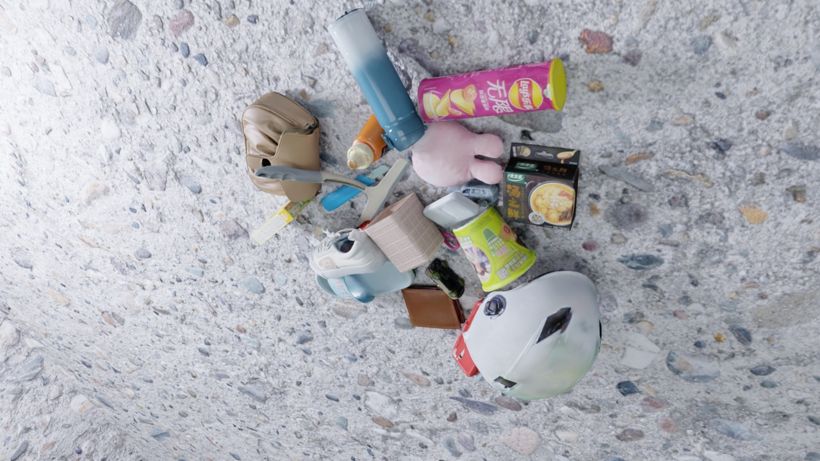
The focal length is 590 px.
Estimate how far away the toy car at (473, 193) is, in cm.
100.2
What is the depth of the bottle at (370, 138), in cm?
95.8
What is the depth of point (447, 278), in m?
1.137
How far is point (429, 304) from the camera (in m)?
1.210
